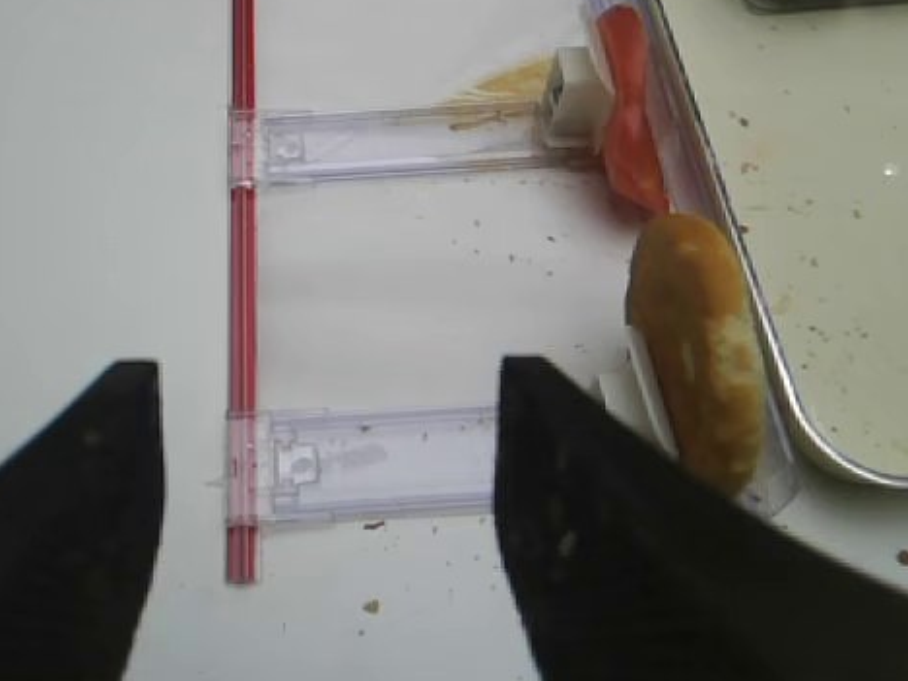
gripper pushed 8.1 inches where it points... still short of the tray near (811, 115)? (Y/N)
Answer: Y
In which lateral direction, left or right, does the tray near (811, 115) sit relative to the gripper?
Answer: right
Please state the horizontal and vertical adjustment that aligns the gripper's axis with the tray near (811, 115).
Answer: 8.2 inches to the right / 1.6 inches down
